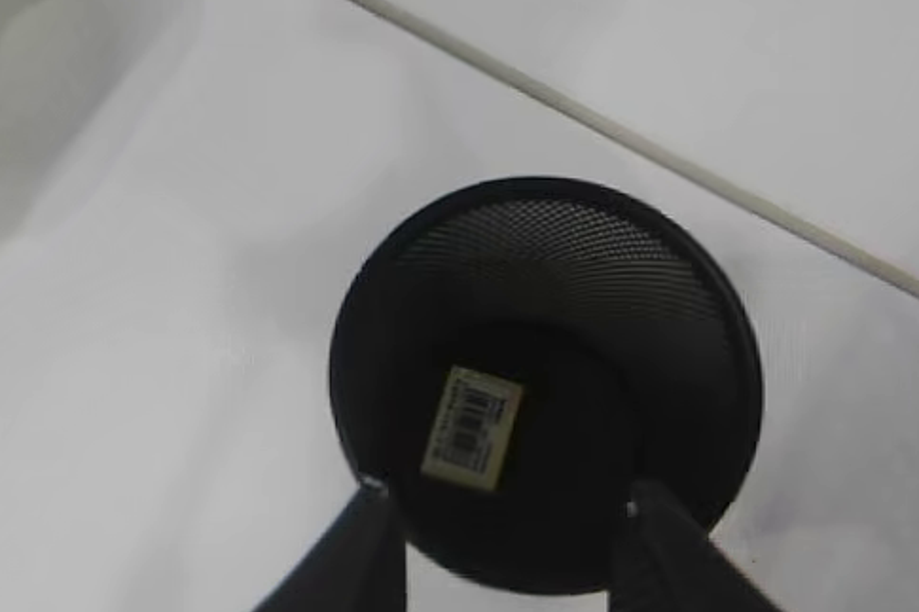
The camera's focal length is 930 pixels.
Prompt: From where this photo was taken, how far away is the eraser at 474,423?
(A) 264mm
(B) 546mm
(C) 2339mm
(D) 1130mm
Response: A

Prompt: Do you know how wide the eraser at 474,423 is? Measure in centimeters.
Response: 2.2cm.

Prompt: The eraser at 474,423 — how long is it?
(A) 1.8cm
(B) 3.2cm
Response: B

